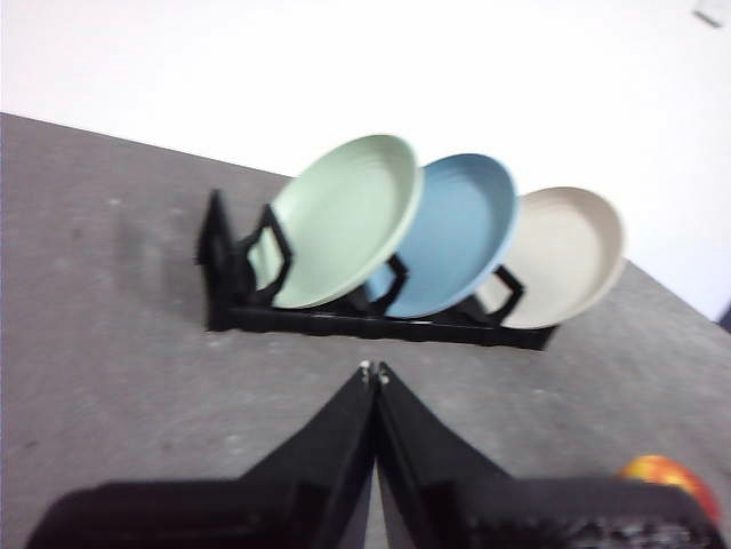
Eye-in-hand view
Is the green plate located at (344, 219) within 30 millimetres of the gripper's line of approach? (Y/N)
N
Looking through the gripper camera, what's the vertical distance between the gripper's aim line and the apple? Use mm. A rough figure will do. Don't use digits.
down: two hundred three millimetres
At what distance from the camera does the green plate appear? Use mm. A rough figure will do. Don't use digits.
five hundred fifteen millimetres
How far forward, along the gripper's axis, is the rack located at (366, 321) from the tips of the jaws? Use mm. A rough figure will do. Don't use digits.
three hundred forty-two millimetres
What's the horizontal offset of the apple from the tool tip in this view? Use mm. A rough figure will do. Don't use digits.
right: two hundred twenty millimetres
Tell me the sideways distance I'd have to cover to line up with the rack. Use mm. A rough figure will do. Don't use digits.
left: eight millimetres
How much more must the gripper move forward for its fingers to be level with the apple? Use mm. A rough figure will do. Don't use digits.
one hundred ninety-eight millimetres
